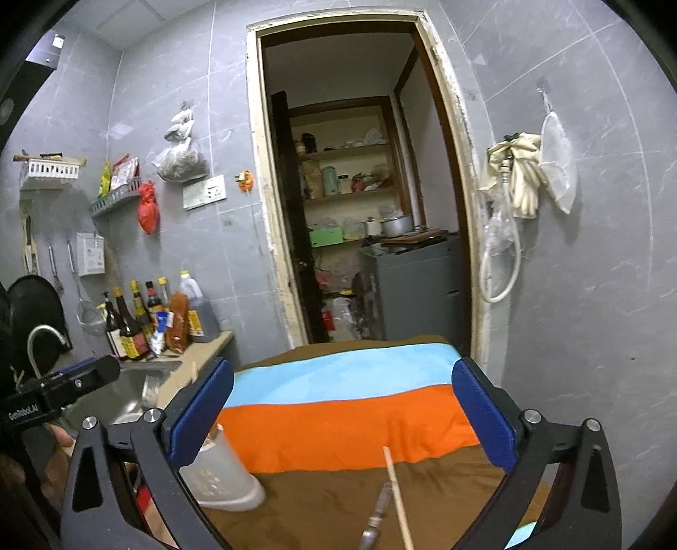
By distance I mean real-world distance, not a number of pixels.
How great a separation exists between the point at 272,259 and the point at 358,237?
1.314 m

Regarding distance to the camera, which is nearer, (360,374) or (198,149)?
(360,374)

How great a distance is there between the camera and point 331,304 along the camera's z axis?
1893 mm

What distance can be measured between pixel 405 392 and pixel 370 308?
1.171m

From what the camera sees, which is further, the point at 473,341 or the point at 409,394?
the point at 473,341

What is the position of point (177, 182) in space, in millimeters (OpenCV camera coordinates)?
(-593, -374, 760)

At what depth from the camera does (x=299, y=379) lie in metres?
0.504

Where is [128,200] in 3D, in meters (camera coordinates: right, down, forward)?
(-0.834, -0.334, 0.728)

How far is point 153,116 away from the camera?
2.238ft

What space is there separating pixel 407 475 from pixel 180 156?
3.229 ft

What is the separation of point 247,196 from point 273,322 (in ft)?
1.450

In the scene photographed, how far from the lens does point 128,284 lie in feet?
2.735

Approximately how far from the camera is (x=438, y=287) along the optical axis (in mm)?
1270

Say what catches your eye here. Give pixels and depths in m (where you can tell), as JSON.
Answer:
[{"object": "striped cloth", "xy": [347, 416], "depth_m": 0.388}, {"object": "metal utensil", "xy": [377, 516]}]

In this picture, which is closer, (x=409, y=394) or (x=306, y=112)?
(x=409, y=394)

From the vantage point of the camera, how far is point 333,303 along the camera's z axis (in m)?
1.896

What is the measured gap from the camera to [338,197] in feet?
6.810

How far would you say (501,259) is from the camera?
806 mm
